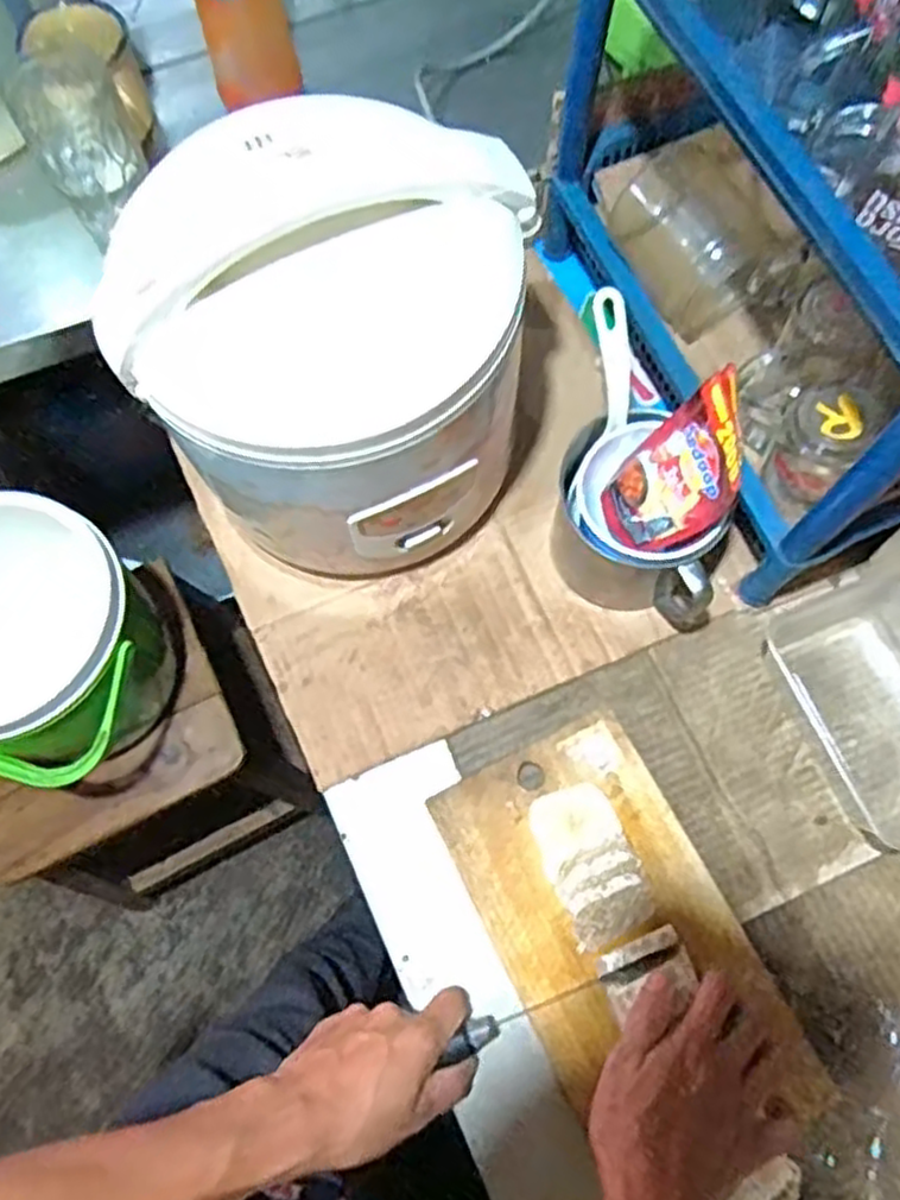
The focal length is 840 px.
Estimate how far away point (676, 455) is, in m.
0.565
